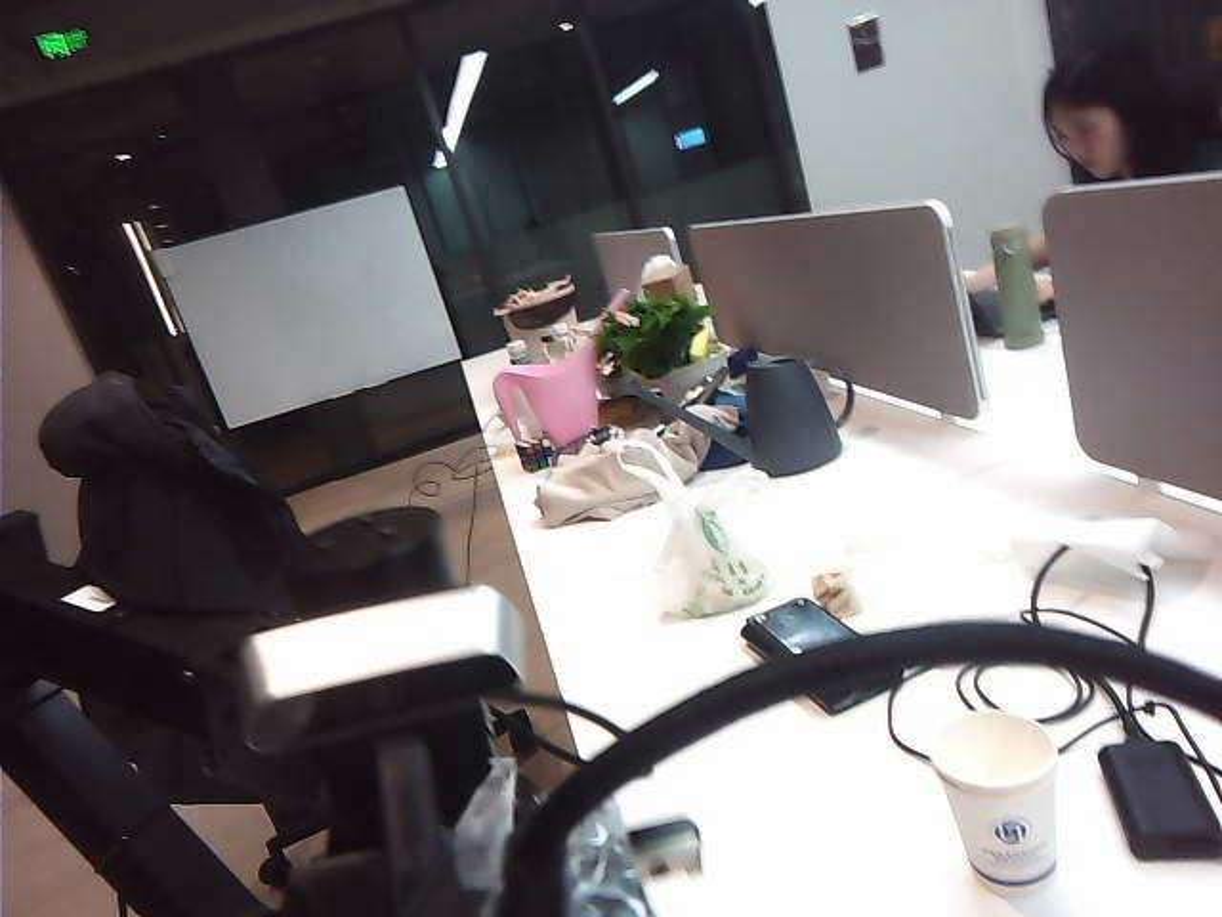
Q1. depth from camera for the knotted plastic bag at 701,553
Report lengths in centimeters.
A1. 100.7 cm

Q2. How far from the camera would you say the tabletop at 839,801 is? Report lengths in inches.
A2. 26.4 in

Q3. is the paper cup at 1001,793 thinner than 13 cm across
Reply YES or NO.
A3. YES

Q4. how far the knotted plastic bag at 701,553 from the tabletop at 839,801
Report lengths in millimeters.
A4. 377 mm

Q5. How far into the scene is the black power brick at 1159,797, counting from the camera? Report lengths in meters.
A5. 0.561 m

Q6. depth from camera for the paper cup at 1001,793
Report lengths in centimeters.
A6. 51.5 cm

